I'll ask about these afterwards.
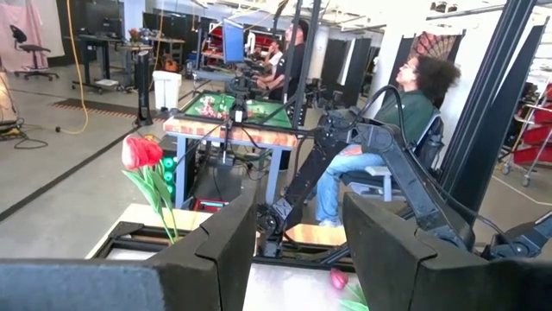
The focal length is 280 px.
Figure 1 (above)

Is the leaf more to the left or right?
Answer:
left
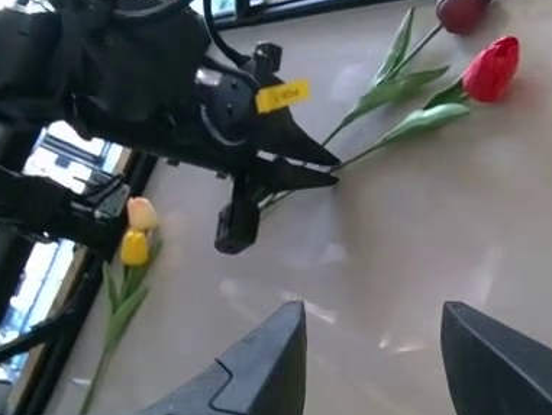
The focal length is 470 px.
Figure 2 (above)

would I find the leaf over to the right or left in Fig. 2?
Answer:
right
